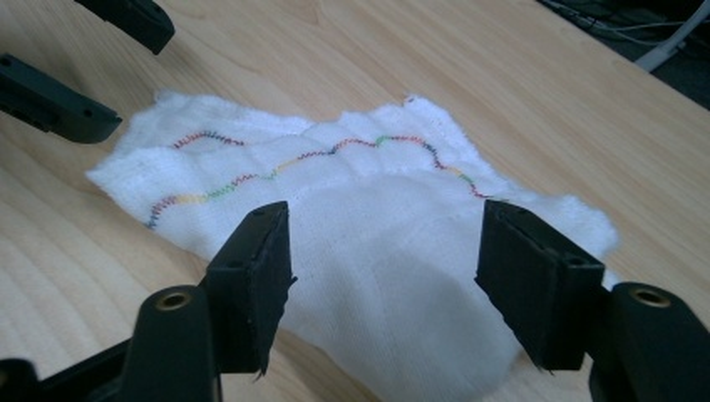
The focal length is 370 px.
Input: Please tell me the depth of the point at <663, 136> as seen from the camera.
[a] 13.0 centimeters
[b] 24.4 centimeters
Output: [b]
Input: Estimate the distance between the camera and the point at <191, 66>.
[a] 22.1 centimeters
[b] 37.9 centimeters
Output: [a]
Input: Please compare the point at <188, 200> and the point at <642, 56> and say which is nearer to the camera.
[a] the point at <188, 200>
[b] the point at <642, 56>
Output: [a]
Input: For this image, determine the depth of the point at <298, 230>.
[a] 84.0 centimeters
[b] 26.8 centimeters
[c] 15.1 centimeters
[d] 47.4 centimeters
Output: [c]
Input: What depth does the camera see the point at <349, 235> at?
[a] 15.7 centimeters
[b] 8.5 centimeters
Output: [a]
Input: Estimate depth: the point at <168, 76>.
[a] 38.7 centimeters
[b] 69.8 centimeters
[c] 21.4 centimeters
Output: [c]
